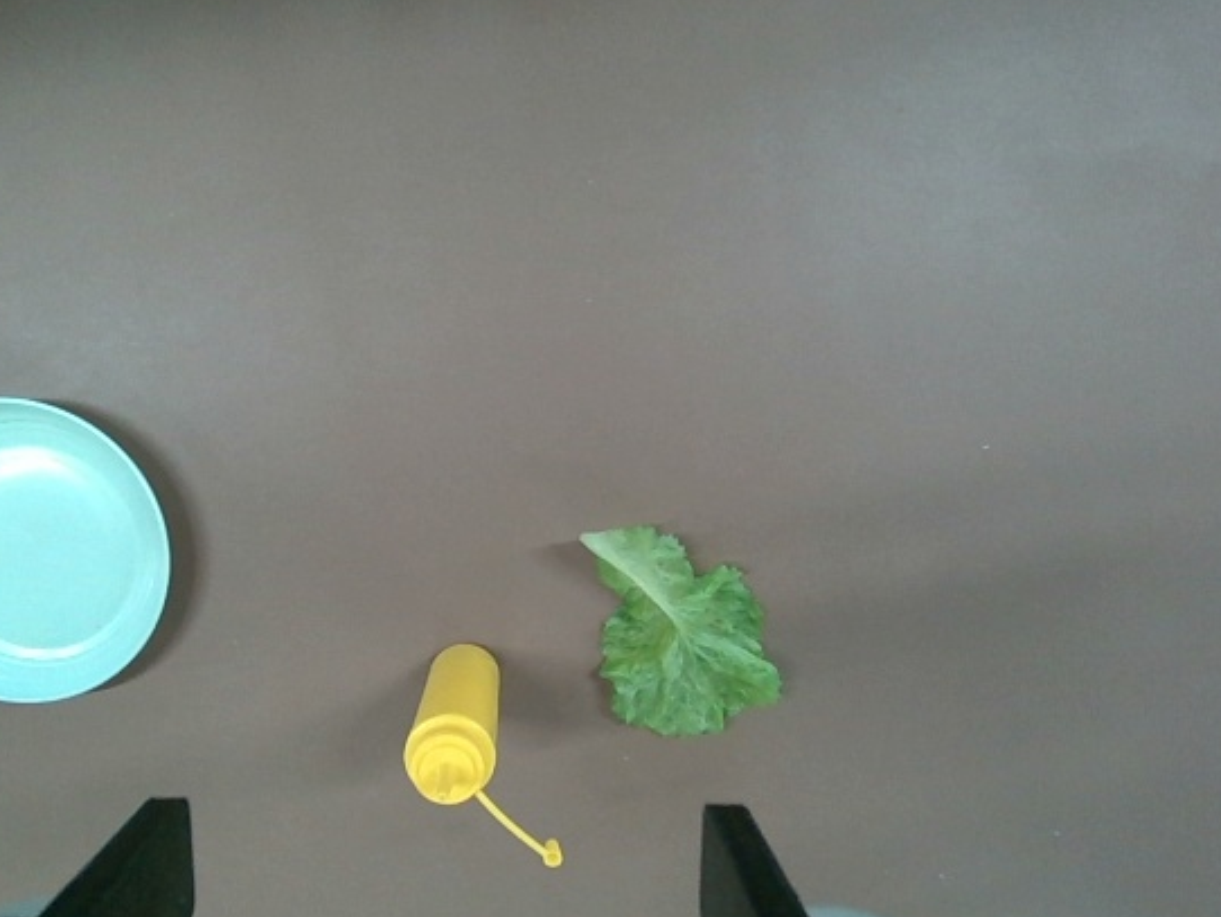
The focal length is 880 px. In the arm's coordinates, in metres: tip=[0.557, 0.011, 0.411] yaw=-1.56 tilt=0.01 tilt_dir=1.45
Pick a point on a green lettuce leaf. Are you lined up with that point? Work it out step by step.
Green lettuce leaf: pixel (683, 663)
Spot straight below the gripper: (498, 527)
Offset right in the image ≈ 0.120 m
Offset up in the image ≈ -0.089 m
Image right, in the arm's axes = (cos(yaw), sin(yaw)) = (cos(-1.56), sin(-1.56)) = (0.011, -1.000)
Image up, in the arm's axes = (-sin(yaw), cos(yaw)) = (1.000, 0.011)
Move = offset right × image right + offset up × image up = 0.120 × (0.011, -1.000) + (-0.089) × (1.000, 0.011) = (-0.088, -0.121) m
Target = tip + move = (0.557, 0.011) + (-0.088, -0.121) = (0.469, -0.110) m
Distance to move = √((-0.088)² + (-0.121)²) = 0.150 m
Lined up (within 0.02 m)? 0.150 ≥ 0.02, so no
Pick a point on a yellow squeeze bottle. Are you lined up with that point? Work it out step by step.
Yellow squeeze bottle: pixel (449, 753)
Spot straight below the gripper: (498, 527)
Offset right in the image ≈ -0.023 m
Offset up in the image ≈ -0.096 m
Image right, in the arm's axes = (cos(yaw), sin(yaw)) = (cos(-1.56), sin(-1.56)) = (0.011, -1.000)
Image up, in the arm's axes = (-sin(yaw), cos(yaw)) = (1.000, 0.011)
Move = offset right × image right + offset up × image up = -0.023 × (0.011, -1.000) + (-0.096) × (1.000, 0.011) = (-0.096, 0.022) m
Target = tip + move = (0.557, 0.011) + (-0.096, 0.022) = (0.461, 0.033) m
Distance to move = √((-0.096)² + 0.022²) = 0.098 m
Lined up (within 0.02 m)? 0.098 ≥ 0.02, so no
